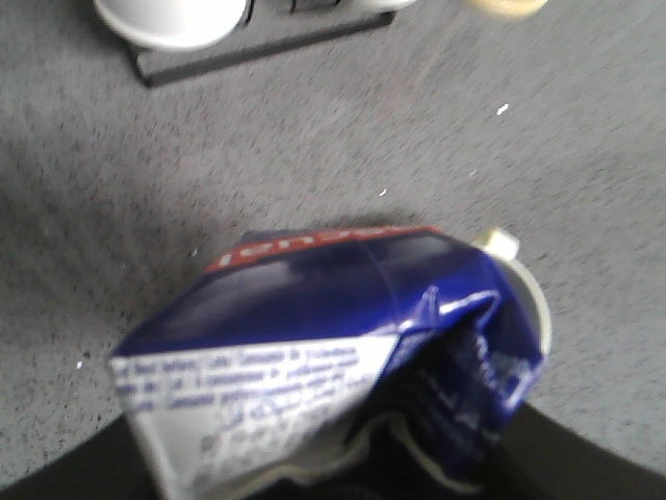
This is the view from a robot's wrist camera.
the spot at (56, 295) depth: 340 millimetres
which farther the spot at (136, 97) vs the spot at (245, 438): the spot at (136, 97)
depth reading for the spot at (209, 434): 64 millimetres
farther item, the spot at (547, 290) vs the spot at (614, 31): the spot at (614, 31)
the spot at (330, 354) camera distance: 66 millimetres
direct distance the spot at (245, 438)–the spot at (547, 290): 406 millimetres
